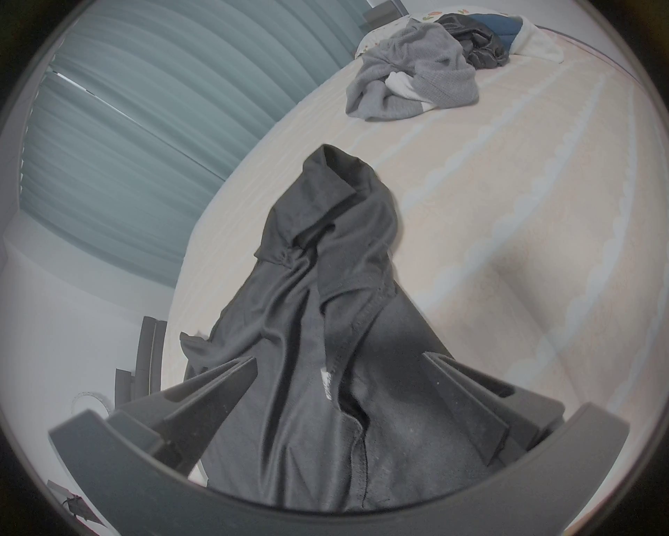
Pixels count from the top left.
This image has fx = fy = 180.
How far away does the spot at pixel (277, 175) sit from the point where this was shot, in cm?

37.0 cm

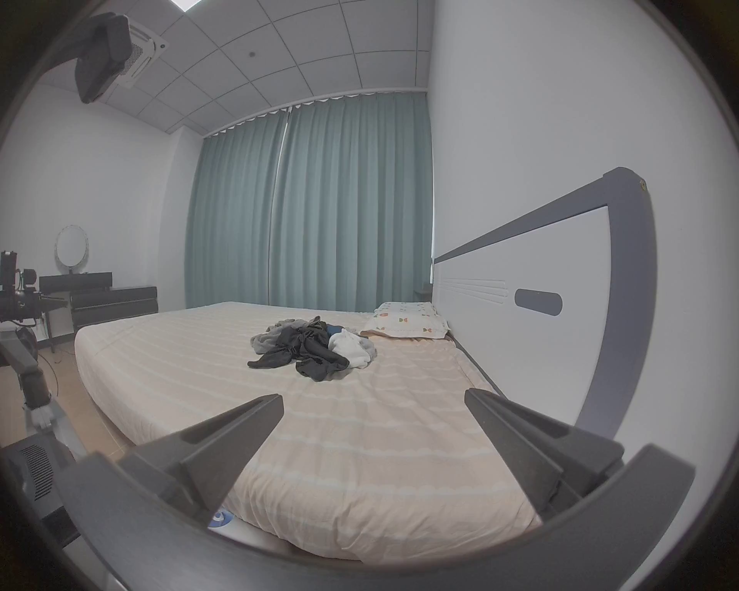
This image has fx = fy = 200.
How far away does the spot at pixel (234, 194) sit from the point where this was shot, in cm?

205.8 cm

